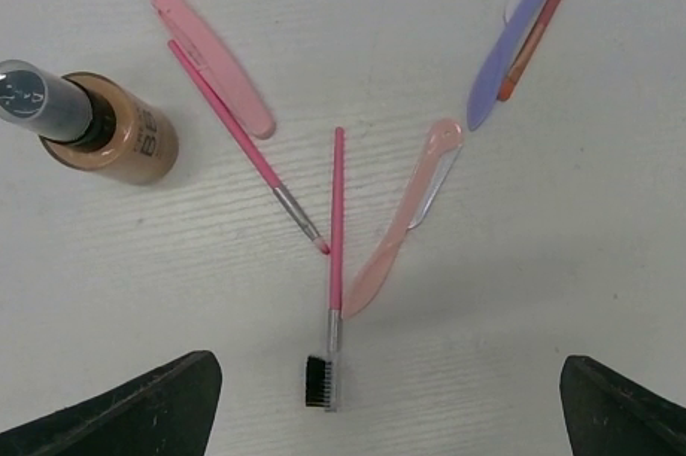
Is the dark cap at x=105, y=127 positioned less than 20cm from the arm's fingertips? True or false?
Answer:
true
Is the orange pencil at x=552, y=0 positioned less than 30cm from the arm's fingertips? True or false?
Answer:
true
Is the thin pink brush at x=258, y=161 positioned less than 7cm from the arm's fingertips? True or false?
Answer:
false
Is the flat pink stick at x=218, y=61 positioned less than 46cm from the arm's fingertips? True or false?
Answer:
true
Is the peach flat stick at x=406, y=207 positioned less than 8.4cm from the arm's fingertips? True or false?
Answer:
false
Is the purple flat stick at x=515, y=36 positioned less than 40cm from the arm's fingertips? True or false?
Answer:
true
